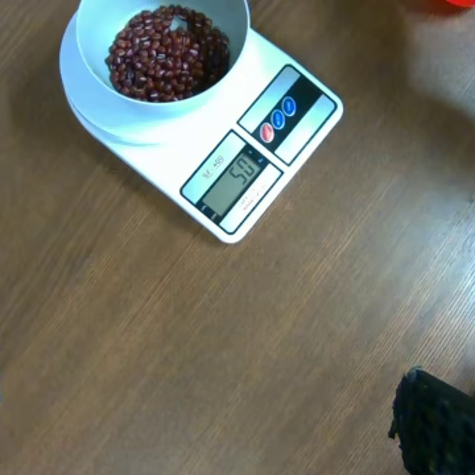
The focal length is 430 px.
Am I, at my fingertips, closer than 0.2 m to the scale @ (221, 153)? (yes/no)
No.

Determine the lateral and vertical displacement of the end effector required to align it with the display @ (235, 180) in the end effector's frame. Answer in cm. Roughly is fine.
Right 3 cm / down 4 cm.

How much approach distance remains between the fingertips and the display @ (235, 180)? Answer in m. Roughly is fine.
0.26 m.

